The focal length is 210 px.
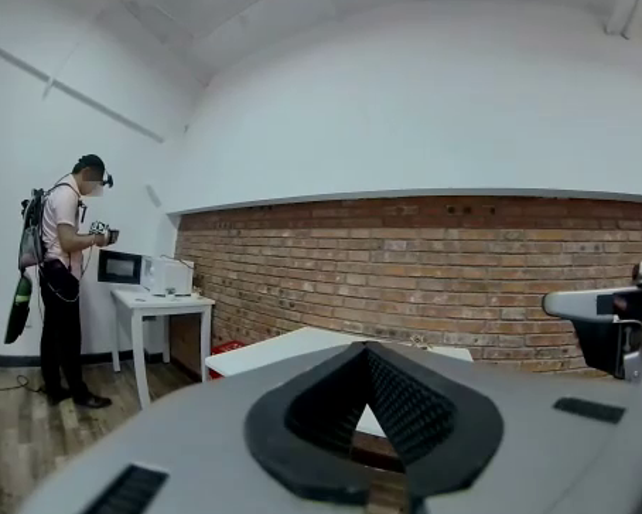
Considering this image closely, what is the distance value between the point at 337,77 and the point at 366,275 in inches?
48.06

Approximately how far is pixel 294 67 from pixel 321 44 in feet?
0.916

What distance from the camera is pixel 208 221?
171.1cm

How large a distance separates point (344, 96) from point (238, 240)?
1.159 m

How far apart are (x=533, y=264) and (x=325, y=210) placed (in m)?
1.061

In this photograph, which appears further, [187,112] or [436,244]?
[187,112]

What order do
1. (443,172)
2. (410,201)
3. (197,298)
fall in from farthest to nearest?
1. (197,298)
2. (410,201)
3. (443,172)

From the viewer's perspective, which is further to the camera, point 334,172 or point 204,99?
point 204,99

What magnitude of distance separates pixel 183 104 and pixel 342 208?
2.287m

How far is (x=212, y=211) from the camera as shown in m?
1.699

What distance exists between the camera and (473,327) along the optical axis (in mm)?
755

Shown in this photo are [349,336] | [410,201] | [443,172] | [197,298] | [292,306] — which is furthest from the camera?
[197,298]

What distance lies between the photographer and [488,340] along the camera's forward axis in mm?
715

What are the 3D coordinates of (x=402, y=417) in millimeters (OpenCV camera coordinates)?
(31, 69, 76)

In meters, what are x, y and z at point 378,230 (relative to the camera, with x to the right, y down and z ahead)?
(0.278, -0.130, 1.006)

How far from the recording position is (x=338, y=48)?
1092mm

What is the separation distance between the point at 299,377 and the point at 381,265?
94.8 cm

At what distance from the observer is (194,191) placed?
1634 mm

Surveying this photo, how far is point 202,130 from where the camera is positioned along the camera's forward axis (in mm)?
1762

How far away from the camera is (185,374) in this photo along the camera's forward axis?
1.685 meters

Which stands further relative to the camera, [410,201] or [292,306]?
[292,306]

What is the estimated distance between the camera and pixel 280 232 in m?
1.306

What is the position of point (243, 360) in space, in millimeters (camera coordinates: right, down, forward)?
(-258, 339, 677)
